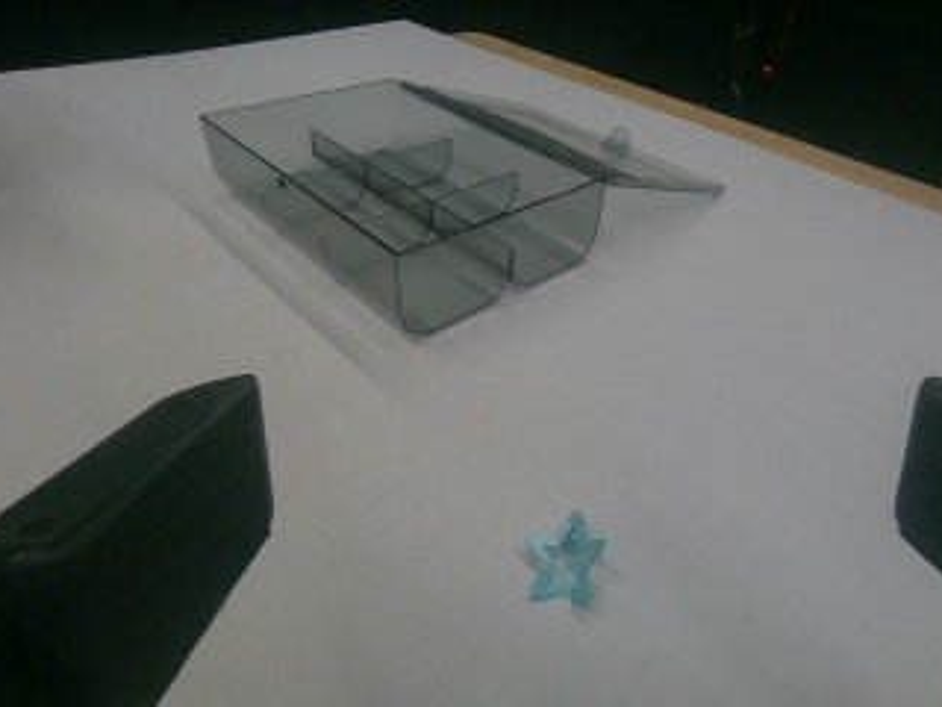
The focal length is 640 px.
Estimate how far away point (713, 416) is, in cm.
25.2
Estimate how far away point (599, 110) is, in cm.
52.3
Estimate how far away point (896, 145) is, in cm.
172.7
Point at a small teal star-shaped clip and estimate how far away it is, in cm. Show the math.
Pixel: (569, 546)
Endpoints: (559, 593), (569, 518)
Apparent span = sqrt((569 - 559)^2 + (593 - 518)^2) = 76 px
True span ≈ 2.4 cm
Distance = focal length * true span / apparent span = 640 * 2.4 / 76 = 20.2 cm
